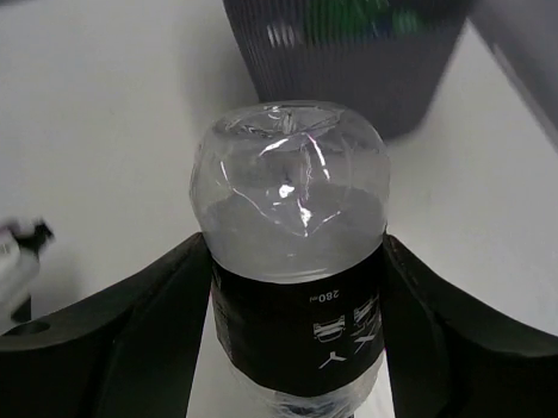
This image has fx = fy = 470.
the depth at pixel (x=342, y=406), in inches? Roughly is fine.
6 inches.
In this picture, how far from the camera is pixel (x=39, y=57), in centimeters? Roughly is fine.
66 centimeters.
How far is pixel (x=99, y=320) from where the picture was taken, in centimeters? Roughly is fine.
8 centimeters.
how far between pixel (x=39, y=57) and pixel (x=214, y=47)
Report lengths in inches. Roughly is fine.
10 inches.
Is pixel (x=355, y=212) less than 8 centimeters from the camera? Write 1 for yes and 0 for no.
0
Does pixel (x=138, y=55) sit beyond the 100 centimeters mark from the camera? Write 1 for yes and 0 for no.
0
